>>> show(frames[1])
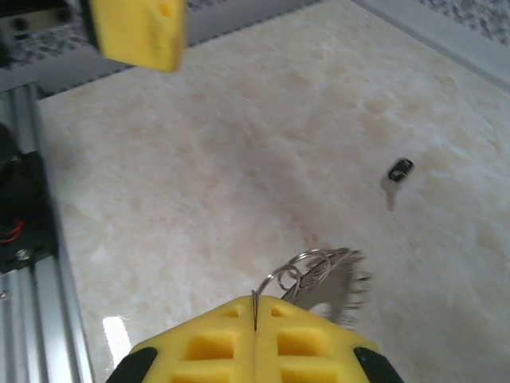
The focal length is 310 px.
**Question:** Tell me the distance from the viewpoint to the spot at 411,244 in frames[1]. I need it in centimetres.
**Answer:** 37.2cm

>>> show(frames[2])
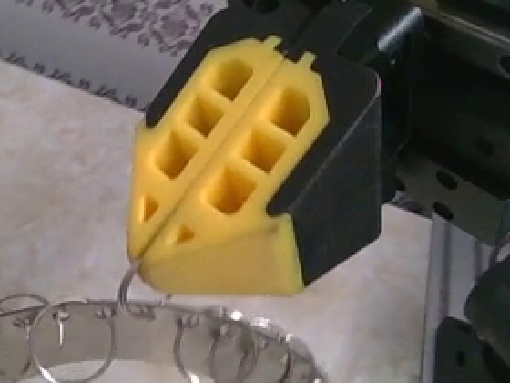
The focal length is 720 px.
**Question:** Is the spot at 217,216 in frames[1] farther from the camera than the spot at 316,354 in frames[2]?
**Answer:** No

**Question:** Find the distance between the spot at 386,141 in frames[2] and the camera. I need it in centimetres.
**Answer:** 19.0cm

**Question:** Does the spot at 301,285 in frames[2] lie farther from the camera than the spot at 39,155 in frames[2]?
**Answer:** No

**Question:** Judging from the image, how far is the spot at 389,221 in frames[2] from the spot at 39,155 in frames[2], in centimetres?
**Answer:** 33.1cm

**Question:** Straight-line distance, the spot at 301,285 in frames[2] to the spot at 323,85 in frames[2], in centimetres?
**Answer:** 5.1cm

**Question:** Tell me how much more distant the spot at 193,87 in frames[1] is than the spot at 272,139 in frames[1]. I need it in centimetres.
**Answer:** 8.9cm

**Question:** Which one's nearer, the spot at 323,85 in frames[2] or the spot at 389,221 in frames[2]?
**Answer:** The spot at 323,85 in frames[2]

